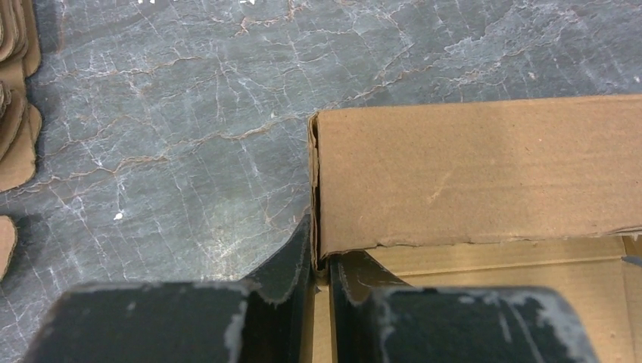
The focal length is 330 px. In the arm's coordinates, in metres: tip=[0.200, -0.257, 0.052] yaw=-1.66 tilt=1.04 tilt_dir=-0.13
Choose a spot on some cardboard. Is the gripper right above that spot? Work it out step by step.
Cardboard: pixel (7, 222)
Going straight down, the gripper lands at: (321, 223)
Error right in the image ≈ -0.159 m
Error up in the image ≈ 0.001 m
Image right, in the arm's axes = (cos(yaw), sin(yaw)) = (cos(-1.66), sin(-1.66)) = (-0.089, -0.996)
Image up, in the arm's axes = (-sin(yaw), cos(yaw)) = (0.996, -0.089)
Move = error right * image right + error up * image up = -0.159 * (-0.089, -0.996) + 0.001 * (0.996, -0.089) = (0.015, 0.158) m
Target = tip + move = (0.200, -0.257) + (0.015, 0.158) = (0.215, -0.099) m
Distance to move = sqrt(0.015^2 + 0.158^2) = 0.159 m
Lined up (within 0.02 m)? 0.159 >= 0.02, so no
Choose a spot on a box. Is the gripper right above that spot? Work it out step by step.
Box: pixel (491, 187)
Going straight down, the gripper lands at: (321, 223)
Error right in the image ≈ 0.047 m
Error up in the image ≈ 0.009 m
Image right, in the arm's axes = (cos(yaw), sin(yaw)) = (cos(-1.66), sin(-1.66)) = (-0.089, -0.996)
Image up, in the arm's axes = (-sin(yaw), cos(yaw)) = (0.996, -0.089)
Move = error right * image right + error up * image up = 0.047 * (-0.089, -0.996) + 0.009 * (0.996, -0.089) = (0.005, -0.048) m
Target = tip + move = (0.200, -0.257) + (0.005, -0.048) = (0.205, -0.305) m
Distance to move = sqrt(0.005^2 + (-0.048)^2) = 0.048 m
Lined up (within 0.02 m)? 0.048 >= 0.02, so no
